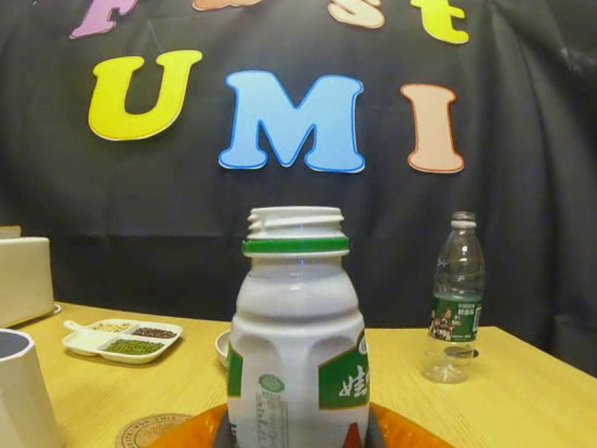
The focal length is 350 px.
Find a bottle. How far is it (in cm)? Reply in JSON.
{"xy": [297, 342], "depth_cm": 10.2}
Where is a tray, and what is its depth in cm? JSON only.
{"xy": [101, 333], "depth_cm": 43.3}
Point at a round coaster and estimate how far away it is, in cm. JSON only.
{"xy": [148, 429], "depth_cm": 23.2}
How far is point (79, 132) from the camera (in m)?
0.67
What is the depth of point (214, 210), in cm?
71.0
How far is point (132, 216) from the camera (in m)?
0.70
